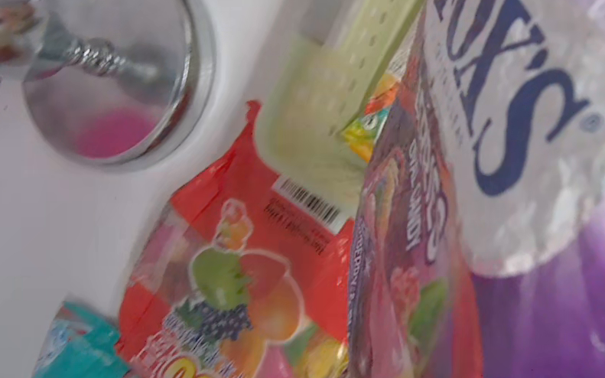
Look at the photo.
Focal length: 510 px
How much farther away does point x=63, y=129 sit than point x=340, y=187?
Answer:
about 13.0 cm
I'm trying to tell which is farther from the camera, point x=492, y=39 or point x=108, y=8.
Answer:
point x=108, y=8
Tell me the distance from the viewpoint to point x=447, y=142.
Answer:
about 8.8 cm
which of point x=251, y=72 and point x=281, y=336 does the camera see from farther away
Answer:
point x=251, y=72
How far apart, point to point, are point x=447, y=142 and point x=251, y=72?
Answer:
about 31.0 cm
